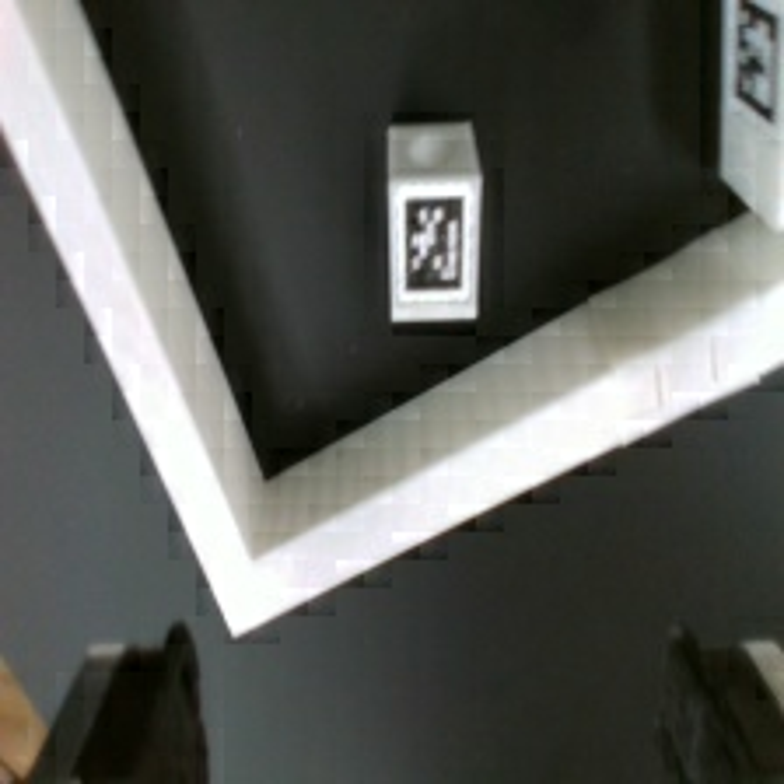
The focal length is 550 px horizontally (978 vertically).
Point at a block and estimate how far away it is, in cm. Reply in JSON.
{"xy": [435, 169], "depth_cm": 18.6}
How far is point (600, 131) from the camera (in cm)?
20.7
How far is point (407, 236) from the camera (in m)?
0.187
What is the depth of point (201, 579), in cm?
28.0
